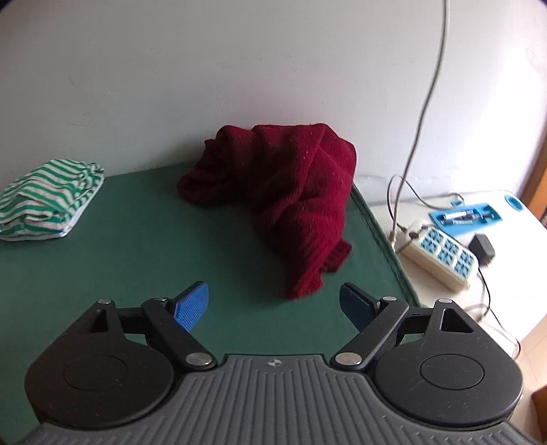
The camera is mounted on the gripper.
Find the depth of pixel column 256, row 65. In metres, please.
0.369
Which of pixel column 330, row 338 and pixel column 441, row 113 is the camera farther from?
pixel column 441, row 113
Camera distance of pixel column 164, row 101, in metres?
0.375
